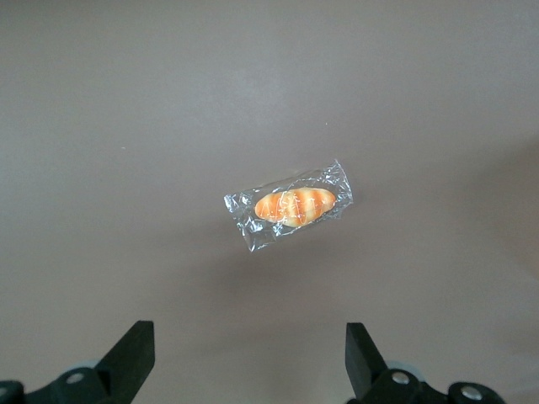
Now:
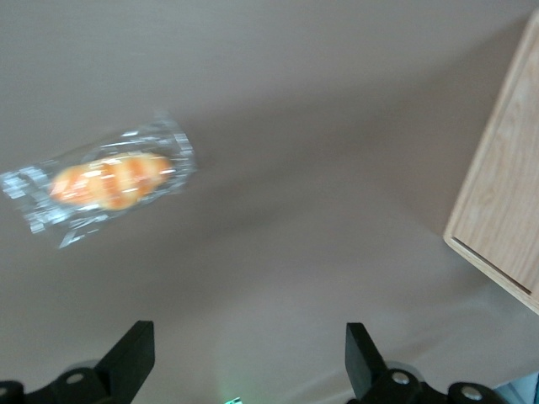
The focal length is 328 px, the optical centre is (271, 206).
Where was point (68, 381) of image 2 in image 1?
on the gripper
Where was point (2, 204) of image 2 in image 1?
[219, 217]
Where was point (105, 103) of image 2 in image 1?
[301, 152]
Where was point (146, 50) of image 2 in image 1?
[334, 119]
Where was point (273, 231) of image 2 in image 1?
[403, 258]
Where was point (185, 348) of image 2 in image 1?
[317, 361]
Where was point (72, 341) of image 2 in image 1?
[231, 338]
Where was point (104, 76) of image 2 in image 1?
[305, 134]
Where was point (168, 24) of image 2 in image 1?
[350, 104]
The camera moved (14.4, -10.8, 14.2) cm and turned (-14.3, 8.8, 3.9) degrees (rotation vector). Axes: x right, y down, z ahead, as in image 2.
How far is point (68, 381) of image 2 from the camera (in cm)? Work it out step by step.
In image 1: it moves with the camera, so can't triangulate
Depth by eye ≈ 10.0 cm
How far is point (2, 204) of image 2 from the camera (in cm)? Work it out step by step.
In image 1: (219, 217)
Lens distortion: small
Without the rotation = (219, 217) rotated by (14.3, -8.8, -3.9) degrees = (162, 138)
Disparity in x = 162 − 2 = 160 px
Pixels from centre = 162 − 271 = -109 px
Depth = (focal length × move right − pixels from centre × move ahead) / disparity = (328 × 14.4 − (-109) × 14.2) / 160 = (4723.2 − (-1547.8)) / 160 = 6271 / 160 = 39.2 cm
